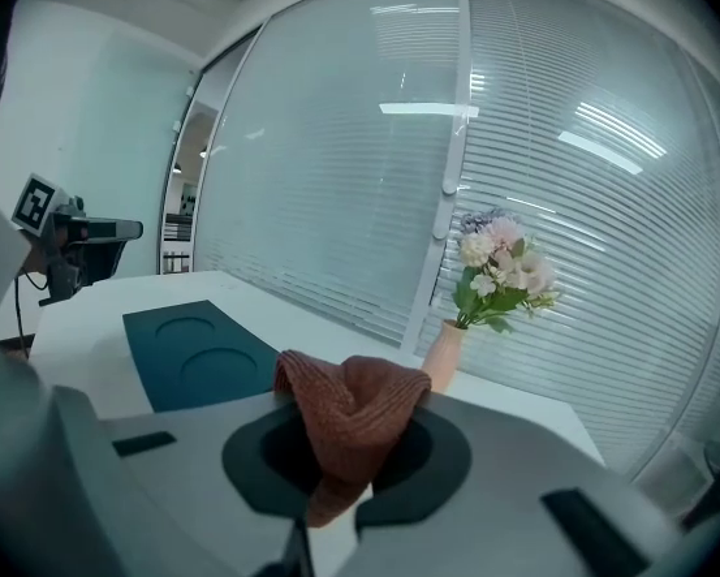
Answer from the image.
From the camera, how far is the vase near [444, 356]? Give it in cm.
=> About 30.6 centimetres
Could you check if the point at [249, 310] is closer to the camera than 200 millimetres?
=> No
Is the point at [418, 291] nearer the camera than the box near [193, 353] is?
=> No
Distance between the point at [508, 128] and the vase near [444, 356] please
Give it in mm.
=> About 525 millimetres
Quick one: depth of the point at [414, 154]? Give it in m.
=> About 0.410 metres
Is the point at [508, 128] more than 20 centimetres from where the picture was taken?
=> Yes
